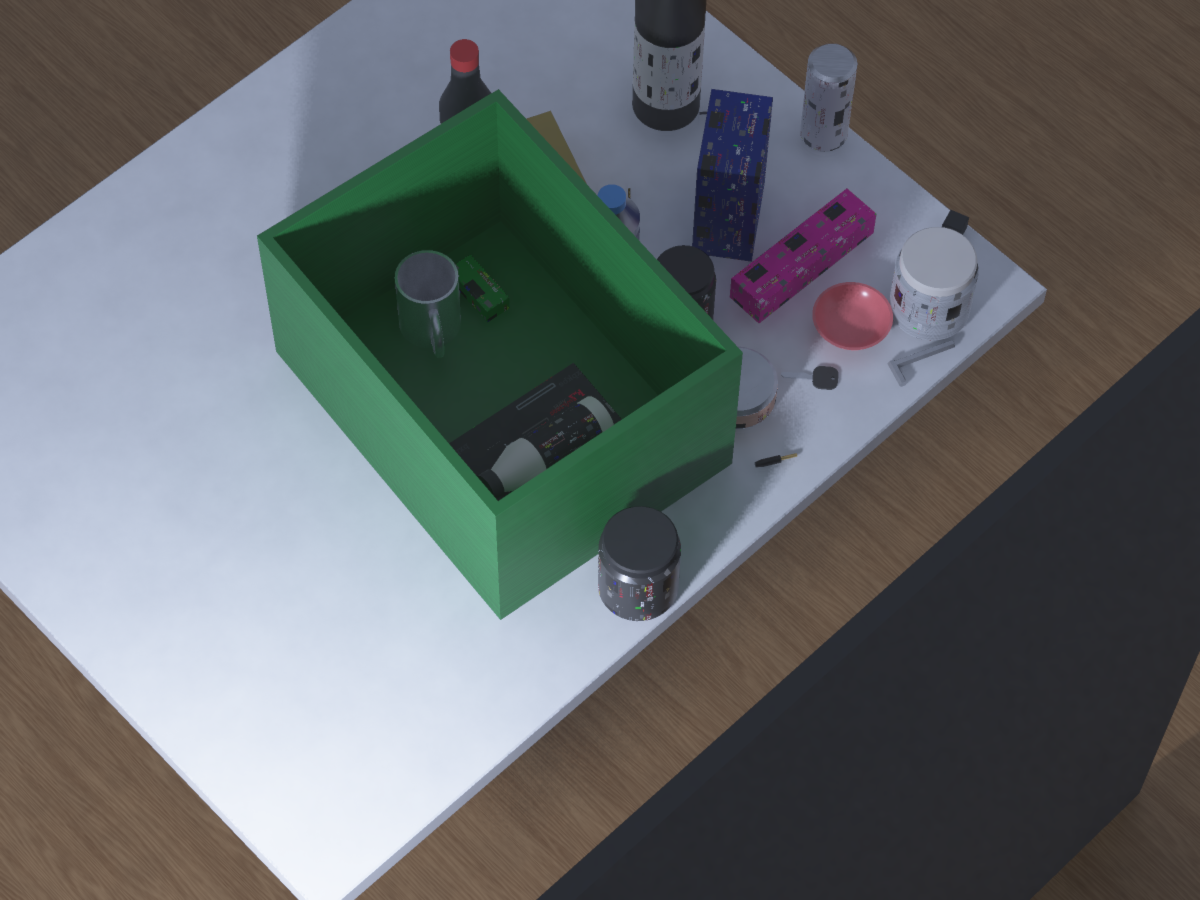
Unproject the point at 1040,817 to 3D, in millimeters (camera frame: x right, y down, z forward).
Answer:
(510, 426, 3391)

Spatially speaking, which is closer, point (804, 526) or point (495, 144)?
point (495, 144)

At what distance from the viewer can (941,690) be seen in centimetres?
261.5

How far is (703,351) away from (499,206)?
37.3cm

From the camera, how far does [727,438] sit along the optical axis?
117.58 inches

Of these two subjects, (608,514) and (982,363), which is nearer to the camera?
(608,514)

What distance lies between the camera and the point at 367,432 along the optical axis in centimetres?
297.9

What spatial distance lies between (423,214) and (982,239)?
613mm

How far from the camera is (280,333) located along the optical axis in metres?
3.050

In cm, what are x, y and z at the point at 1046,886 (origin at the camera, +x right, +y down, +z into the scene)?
(56.9, 55.7, 373.2)

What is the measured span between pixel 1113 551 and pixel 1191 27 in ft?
6.137

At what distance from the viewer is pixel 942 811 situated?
2.967 meters

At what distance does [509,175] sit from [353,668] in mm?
555

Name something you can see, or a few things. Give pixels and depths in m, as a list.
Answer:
- box (802, 255): 3.127 m
- hex key (914, 358): 3.101 m

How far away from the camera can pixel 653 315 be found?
296.5 centimetres

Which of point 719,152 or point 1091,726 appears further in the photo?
point 1091,726

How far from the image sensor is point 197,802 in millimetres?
3779

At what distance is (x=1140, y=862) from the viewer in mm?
3749
